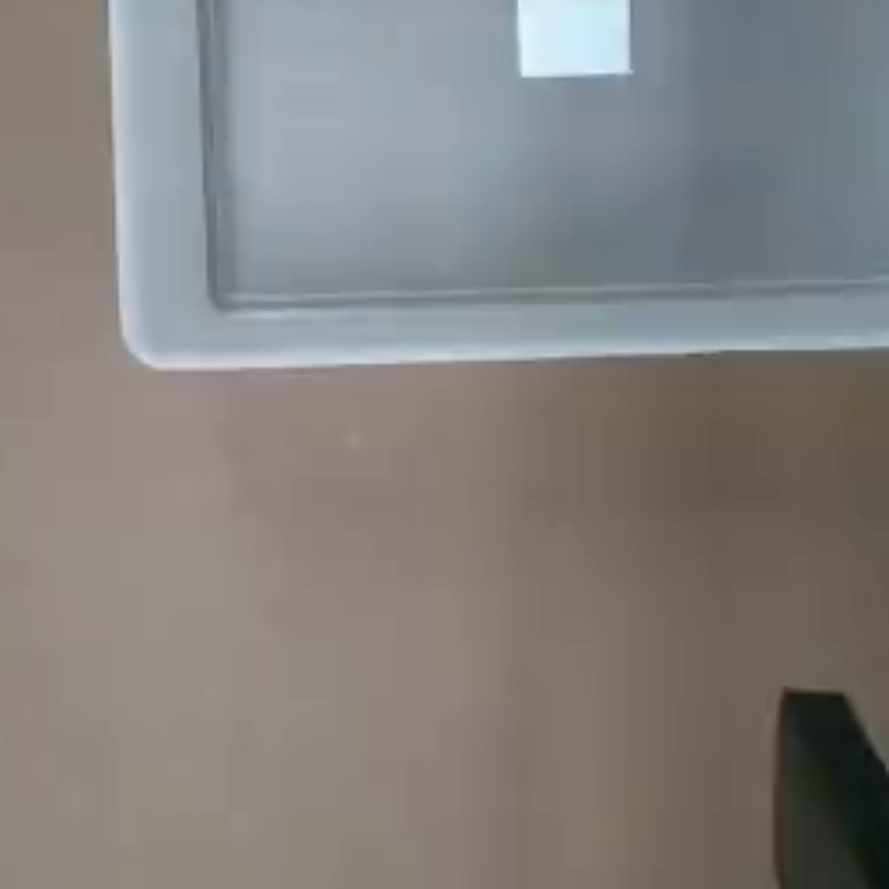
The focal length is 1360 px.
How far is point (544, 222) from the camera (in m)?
0.565
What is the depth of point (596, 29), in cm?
56.1
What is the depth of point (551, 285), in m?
0.566
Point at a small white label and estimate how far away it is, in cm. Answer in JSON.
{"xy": [572, 33], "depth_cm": 56.1}
